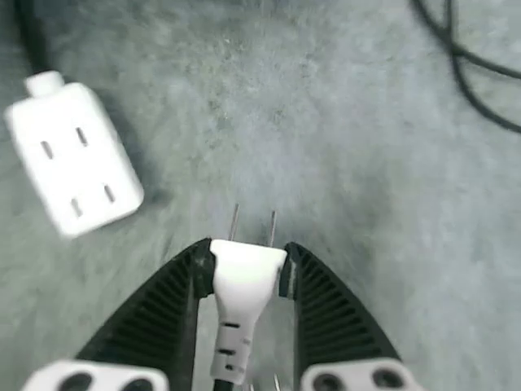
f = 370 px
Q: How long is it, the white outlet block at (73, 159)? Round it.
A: About 6 cm
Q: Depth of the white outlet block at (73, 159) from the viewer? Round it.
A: About 14 cm
